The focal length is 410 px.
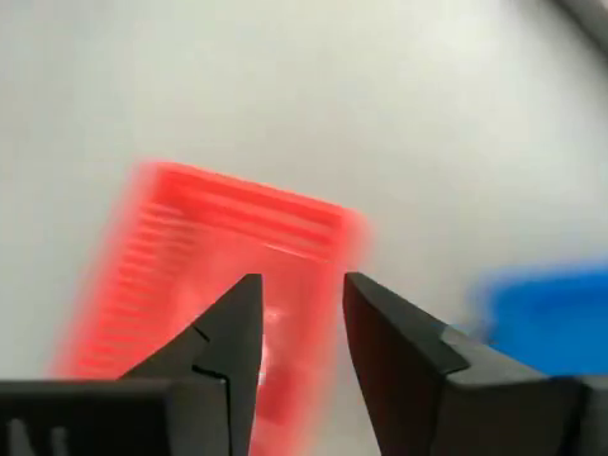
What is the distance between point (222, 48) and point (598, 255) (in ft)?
0.99

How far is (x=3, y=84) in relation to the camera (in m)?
0.34

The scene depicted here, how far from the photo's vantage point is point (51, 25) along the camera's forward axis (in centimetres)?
35.6

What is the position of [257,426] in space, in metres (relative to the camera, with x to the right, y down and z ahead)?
(-0.027, 0.115, 0.234)

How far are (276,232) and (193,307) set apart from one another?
0.237 ft

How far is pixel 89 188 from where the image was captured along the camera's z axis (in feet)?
0.98

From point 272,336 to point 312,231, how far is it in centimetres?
7.1

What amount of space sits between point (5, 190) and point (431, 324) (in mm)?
350

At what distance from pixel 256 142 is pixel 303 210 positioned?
0.07m

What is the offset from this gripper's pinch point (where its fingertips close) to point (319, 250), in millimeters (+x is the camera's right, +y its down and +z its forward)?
(7, -4, 156)

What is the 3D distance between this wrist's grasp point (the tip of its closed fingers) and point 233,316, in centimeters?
3.6

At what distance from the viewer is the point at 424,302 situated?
0.840 feet

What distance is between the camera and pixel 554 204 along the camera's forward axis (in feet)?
0.88

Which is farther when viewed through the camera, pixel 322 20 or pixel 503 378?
pixel 322 20

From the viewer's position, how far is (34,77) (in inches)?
13.34

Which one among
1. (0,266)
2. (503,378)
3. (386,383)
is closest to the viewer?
(503,378)

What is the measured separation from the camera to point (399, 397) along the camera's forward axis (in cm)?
7.2

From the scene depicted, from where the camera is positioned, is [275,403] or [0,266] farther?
[0,266]

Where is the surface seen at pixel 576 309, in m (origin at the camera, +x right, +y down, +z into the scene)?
(0.150, 0.045, 0.234)

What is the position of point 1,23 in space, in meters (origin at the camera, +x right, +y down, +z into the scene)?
(-0.286, -0.194, 0.365)

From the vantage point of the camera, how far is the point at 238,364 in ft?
0.23

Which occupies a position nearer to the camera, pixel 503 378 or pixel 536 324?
pixel 503 378

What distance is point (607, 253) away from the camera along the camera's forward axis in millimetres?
257

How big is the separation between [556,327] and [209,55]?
0.30 meters

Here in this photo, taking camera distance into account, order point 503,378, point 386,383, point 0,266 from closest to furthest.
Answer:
point 503,378, point 386,383, point 0,266

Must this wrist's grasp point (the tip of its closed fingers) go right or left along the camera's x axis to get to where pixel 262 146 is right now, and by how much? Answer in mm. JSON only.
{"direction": "left", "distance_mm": 33}

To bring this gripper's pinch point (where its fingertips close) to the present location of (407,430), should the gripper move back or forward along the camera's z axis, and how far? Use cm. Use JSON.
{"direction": "back", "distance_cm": 3.9}
